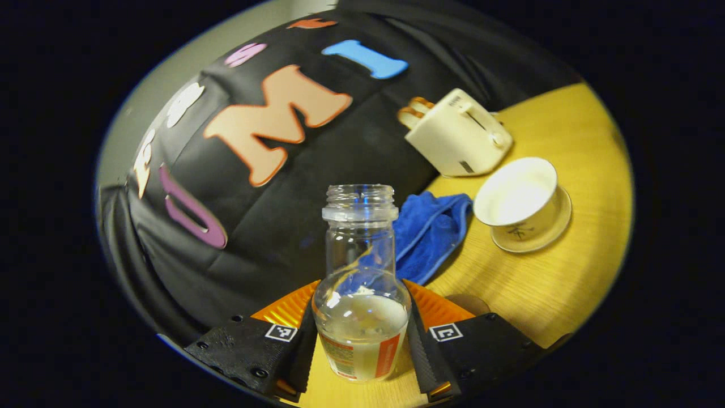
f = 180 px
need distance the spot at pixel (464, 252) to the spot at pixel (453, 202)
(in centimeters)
9.5 cm
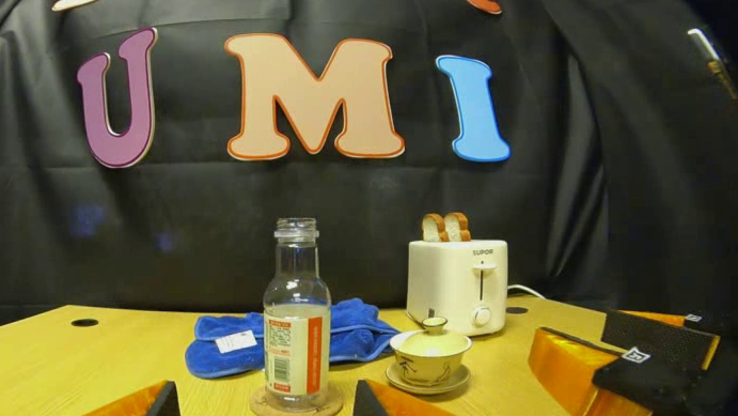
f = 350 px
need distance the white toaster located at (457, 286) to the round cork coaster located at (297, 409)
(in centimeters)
31.4 cm
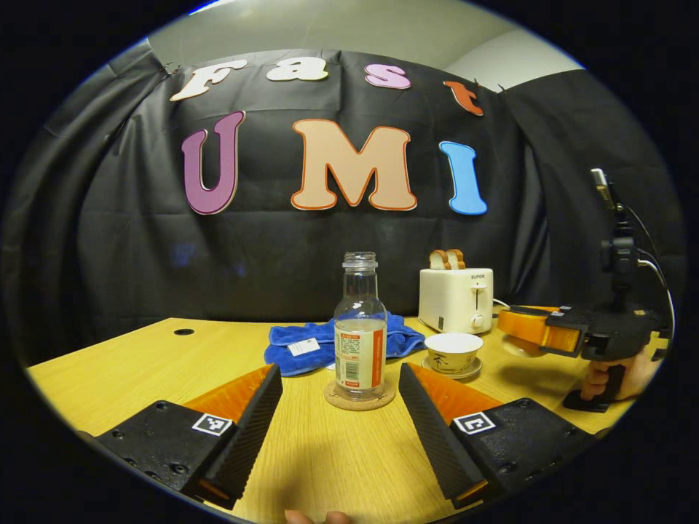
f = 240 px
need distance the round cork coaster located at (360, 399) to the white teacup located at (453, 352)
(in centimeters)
14.4 cm
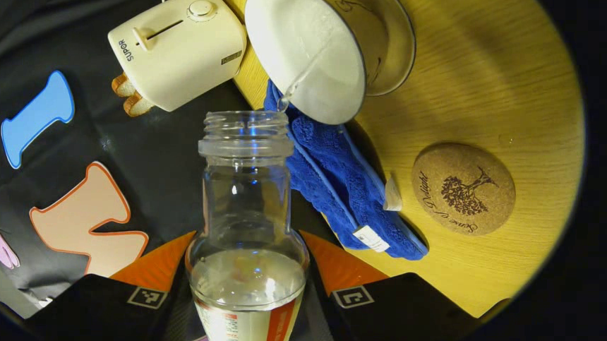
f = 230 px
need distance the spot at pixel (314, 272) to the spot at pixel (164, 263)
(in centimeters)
7.5 cm
